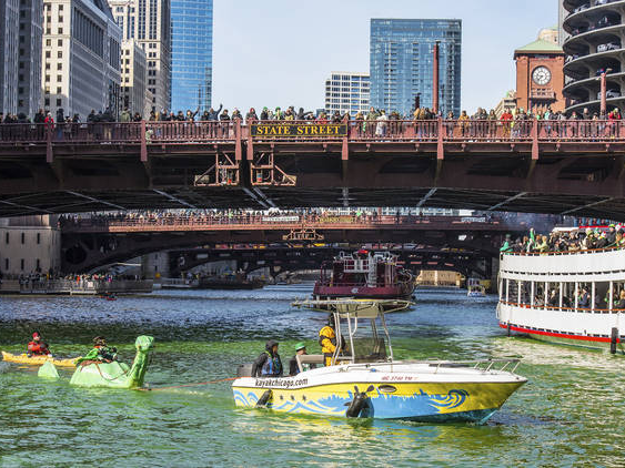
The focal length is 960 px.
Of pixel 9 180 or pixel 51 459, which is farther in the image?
pixel 9 180

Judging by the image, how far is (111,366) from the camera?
3054 centimetres

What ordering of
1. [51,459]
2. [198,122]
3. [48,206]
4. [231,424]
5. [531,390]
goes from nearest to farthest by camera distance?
[51,459]
[231,424]
[531,390]
[198,122]
[48,206]

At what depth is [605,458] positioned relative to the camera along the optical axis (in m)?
21.1

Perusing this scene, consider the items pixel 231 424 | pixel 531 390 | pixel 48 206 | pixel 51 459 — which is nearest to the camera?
pixel 51 459

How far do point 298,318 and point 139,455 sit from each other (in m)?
57.1

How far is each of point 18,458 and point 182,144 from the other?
90.1 feet

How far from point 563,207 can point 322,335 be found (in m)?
38.8

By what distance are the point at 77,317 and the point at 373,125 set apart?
109 ft

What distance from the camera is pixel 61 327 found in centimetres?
5917

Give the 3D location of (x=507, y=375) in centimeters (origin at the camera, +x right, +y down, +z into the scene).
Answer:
(473, 343, 2327)

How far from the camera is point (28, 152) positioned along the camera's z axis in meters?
46.8

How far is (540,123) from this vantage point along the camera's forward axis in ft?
149

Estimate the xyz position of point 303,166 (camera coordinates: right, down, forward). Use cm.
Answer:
(-48, -362, 5191)

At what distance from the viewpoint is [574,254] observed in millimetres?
45114

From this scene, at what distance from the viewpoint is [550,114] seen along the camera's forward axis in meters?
51.3

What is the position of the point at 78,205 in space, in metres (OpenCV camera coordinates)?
(-15.49, -1.87, 63.82)

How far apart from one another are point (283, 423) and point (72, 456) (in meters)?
5.56

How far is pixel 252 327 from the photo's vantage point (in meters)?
64.0

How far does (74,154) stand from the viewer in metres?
46.9

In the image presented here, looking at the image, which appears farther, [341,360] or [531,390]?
[531,390]

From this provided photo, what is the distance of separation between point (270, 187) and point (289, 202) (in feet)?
43.1
